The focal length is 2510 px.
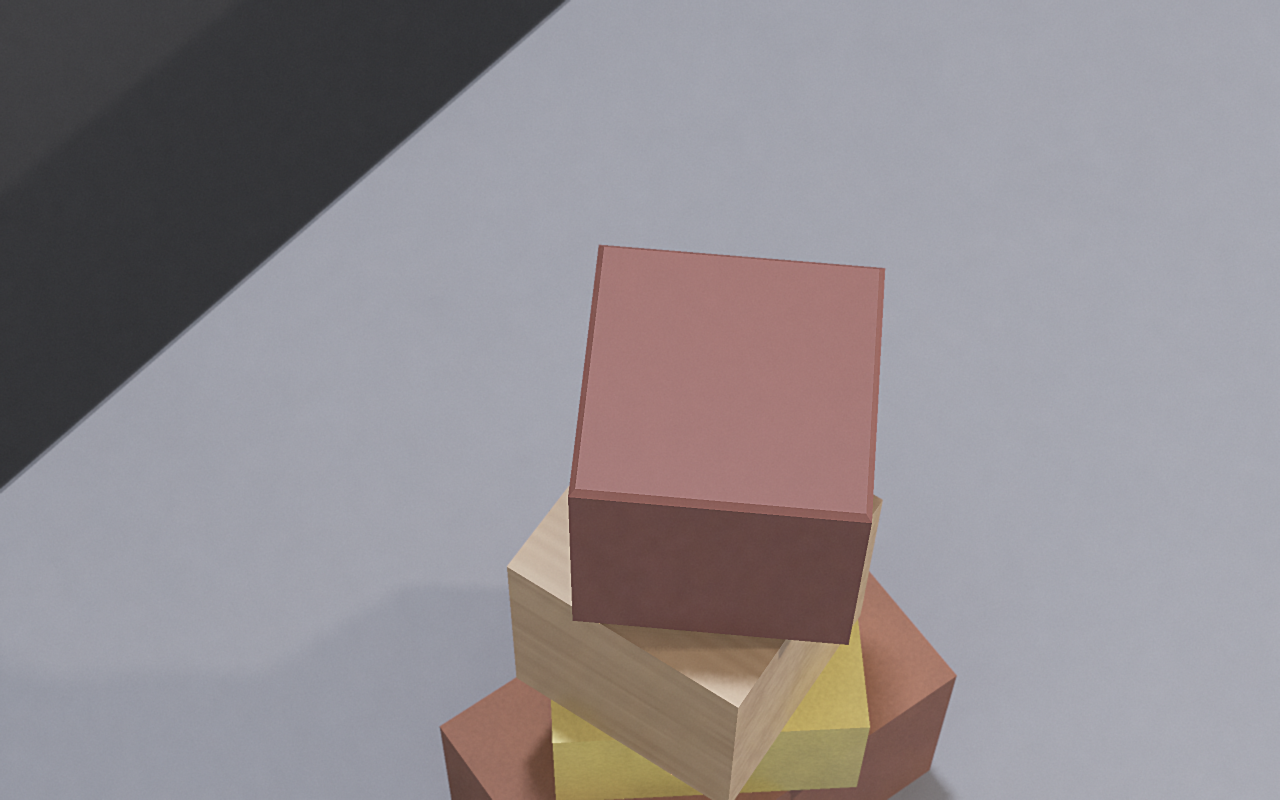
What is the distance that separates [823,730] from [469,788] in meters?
0.072

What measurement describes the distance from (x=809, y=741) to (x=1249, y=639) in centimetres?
12.6

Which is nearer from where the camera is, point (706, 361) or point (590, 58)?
point (706, 361)

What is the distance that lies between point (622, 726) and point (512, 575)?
0.038 m

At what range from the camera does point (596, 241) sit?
550 millimetres

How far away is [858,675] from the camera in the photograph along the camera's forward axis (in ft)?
1.379

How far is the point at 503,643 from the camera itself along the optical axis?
502mm

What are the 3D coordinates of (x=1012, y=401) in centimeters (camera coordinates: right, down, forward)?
(7.9, 0.0, 53.1)

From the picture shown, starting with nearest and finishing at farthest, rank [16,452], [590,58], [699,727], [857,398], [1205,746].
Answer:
[857,398] → [699,727] → [1205,746] → [590,58] → [16,452]

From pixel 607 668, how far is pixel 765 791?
6.0 centimetres

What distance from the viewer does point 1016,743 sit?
0.492 metres

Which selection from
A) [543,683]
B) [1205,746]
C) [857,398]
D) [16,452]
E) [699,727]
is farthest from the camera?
[16,452]

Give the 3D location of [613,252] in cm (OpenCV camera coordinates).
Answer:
(-0.4, -2.1, 36.3)

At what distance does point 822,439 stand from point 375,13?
1.393ft

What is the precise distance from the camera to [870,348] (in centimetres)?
35.5

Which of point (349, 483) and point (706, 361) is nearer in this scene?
point (706, 361)

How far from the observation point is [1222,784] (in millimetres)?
488

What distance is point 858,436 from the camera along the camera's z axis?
13.68 inches

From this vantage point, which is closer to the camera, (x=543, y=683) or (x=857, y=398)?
(x=857, y=398)

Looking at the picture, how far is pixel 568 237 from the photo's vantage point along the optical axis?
55.1cm

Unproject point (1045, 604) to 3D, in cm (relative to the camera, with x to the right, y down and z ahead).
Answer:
(8.2, 4.1, 50.7)

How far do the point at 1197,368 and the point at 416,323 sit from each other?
0.167 metres

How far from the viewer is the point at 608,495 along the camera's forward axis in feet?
1.126
